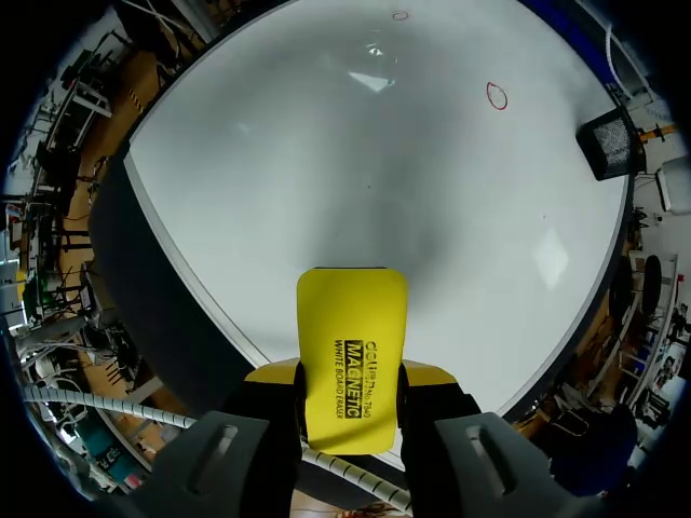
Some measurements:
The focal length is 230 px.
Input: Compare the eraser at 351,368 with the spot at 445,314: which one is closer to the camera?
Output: The eraser at 351,368 is closer.
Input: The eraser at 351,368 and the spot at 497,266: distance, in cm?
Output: The distance is about 15.0 centimeters.
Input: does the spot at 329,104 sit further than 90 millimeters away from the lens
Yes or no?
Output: yes
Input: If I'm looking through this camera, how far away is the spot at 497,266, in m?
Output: Roughly 0.167 meters from the viewpoint.
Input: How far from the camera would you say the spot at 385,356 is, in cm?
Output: Estimated at 9.9 centimeters.
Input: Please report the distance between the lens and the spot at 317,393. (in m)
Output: It's 0.099 meters away.
